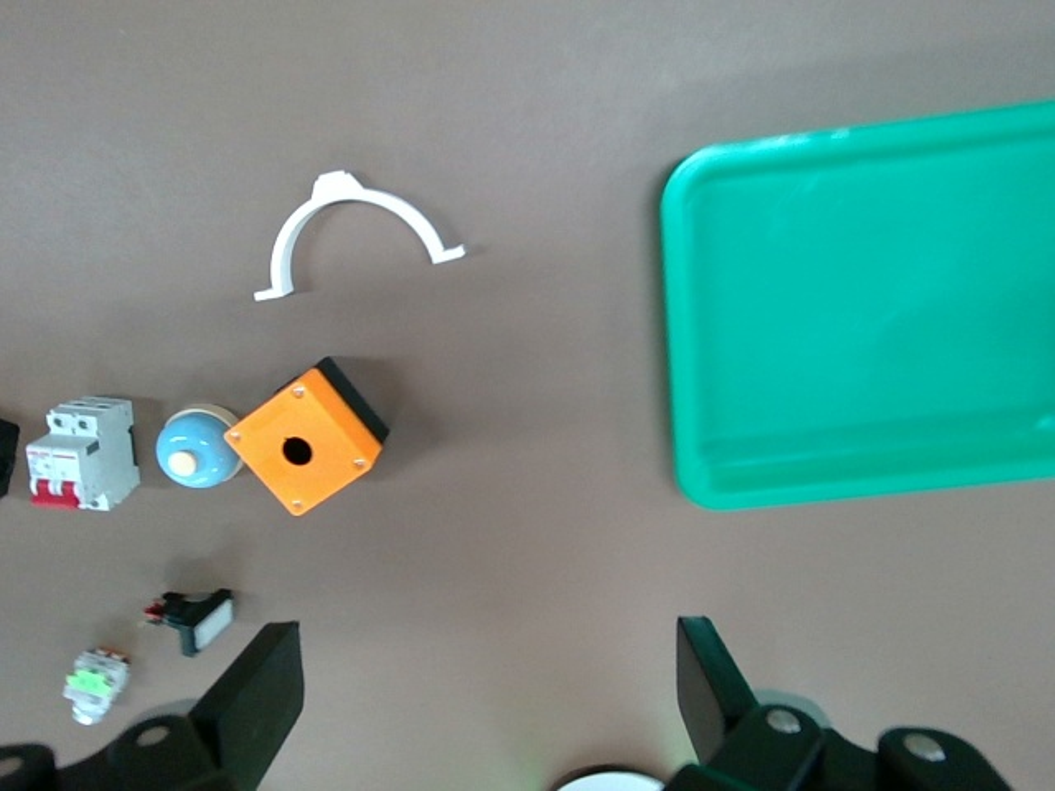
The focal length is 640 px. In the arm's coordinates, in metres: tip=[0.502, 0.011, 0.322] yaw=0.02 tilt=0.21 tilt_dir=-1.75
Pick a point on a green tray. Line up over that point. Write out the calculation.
Green tray: at (859, 272)
Going straight down, the gripper lands at: (530, 336)
Error right in the picture: about 0.235 m
Error up in the picture: about 0.046 m
Picture right, in the arm's axes = (cos(yaw), sin(yaw)) = (cos(0.02), sin(0.02)) = (1.000, 0.020)
Picture up, in the arm's axes = (-sin(yaw), cos(yaw)) = (-0.020, 1.000)
Move = error right * picture right + error up * picture up = 0.235 * (1.000, 0.020) + 0.046 * (-0.020, 1.000) = (0.234, 0.051) m
Target = tip + move = (0.502, 0.011) + (0.234, 0.051) = (0.736, 0.062) m
Distance to move = sqrt(0.234^2 + 0.051^2) = 0.239 m
Lined up before moving (within 0.02 m)? 0.239 >= 0.02, so no
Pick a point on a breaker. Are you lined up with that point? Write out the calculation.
Breaker: at (83, 465)
Going straight down, the gripper lands at: (530, 336)
Error right in the picture: about -0.315 m
Error up in the picture: about -0.075 m
Picture right, in the arm's axes = (cos(yaw), sin(yaw)) = (cos(0.02), sin(0.02)) = (1.000, 0.020)
Picture up, in the arm's axes = (-sin(yaw), cos(yaw)) = (-0.020, 1.000)
Move = error right * picture right + error up * picture up = -0.315 * (1.000, 0.020) + (-0.075) * (-0.020, 1.000) = (-0.314, -0.081) m
Target = tip + move = (0.502, 0.011) + (-0.314, -0.081) = (0.188, -0.070) m
Distance to move = sqrt((-0.314)^2 + (-0.081)^2) = 0.324 m
Lined up (within 0.02 m)? 0.324 >= 0.02, so no
